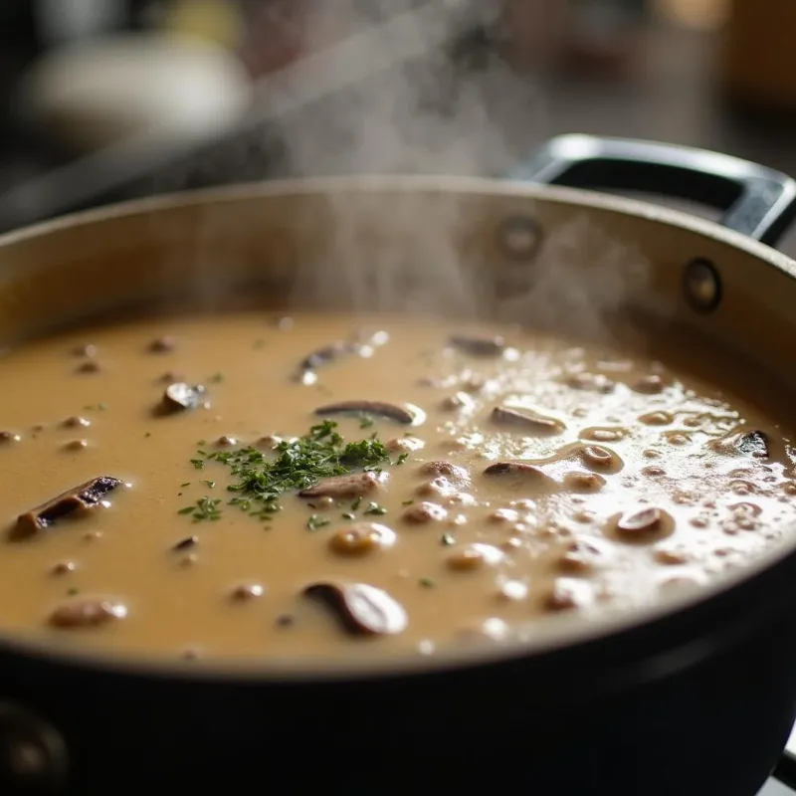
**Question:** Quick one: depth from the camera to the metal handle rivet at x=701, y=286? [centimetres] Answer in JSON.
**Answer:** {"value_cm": 52.7}

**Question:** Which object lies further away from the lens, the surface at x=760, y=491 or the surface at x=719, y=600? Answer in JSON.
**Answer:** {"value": "surface at x=760, y=491"}

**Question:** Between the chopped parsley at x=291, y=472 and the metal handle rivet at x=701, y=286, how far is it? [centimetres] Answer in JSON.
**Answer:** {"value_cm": 14.9}

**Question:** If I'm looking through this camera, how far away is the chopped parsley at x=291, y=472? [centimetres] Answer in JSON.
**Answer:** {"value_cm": 45.8}

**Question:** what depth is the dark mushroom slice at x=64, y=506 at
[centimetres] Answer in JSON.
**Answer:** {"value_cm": 44.5}

